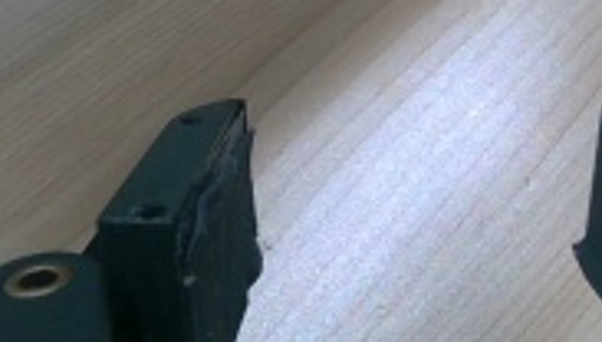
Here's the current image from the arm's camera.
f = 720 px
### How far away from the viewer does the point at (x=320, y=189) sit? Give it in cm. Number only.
17.9

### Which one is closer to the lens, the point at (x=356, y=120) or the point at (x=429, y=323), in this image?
point at (x=429, y=323)

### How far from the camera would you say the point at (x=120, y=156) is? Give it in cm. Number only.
19.0

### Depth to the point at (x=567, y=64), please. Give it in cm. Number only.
19.0

